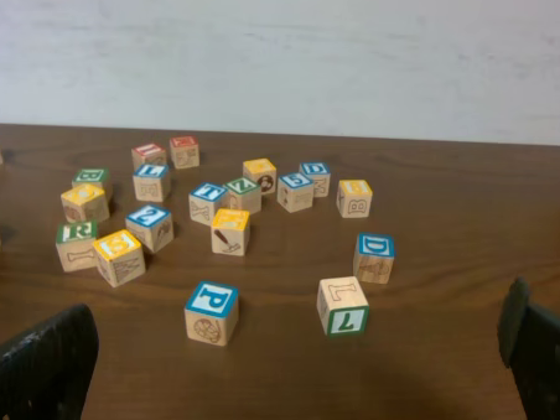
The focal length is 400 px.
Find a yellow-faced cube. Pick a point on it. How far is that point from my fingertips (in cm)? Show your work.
Where the fingertips would meet: pixel (295, 343), depth ≈ 9.5 cm
Yellow-faced cube: pixel (119, 248), depth ≈ 32.1 cm
Ahead = object depth - fingertip depth = 32.1 - 9.5 = 22.6 cm
Right of the fingertips ≈ -14.1 cm
Down from the fingertips ≈ 0.8 cm
Straight-line distance = √(ahead² + right² + down²) = √(22.6² + (-14.1)² + 0.8²) = 26.6 cm
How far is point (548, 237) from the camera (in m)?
0.430
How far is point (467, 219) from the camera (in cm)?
44.9
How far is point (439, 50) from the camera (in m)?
0.578
